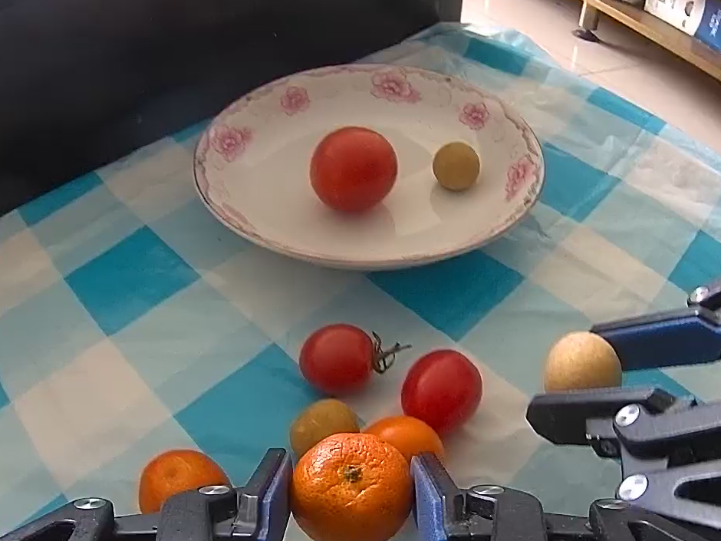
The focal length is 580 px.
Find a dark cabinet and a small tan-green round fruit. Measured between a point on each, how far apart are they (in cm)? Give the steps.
Dark cabinet: pixel (88, 44), depth ≈ 27.4 cm
Small tan-green round fruit: pixel (456, 167), depth ≈ 27.6 cm
Offset across the image ≈ 21.9 cm
Depth offset = 27.6 - 27.4 = 0.2 cm
Distance = sqrt(offset across the image^2 + depth offset^2) = sqrt(21.9^2 + 0.2^2) = 21.9 cm
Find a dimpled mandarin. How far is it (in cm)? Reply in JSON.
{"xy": [350, 490], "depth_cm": 13.0}
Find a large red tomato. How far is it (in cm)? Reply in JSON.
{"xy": [354, 167], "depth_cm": 25.7}
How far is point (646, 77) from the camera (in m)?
1.015
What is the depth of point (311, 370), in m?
0.214
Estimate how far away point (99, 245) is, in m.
0.278
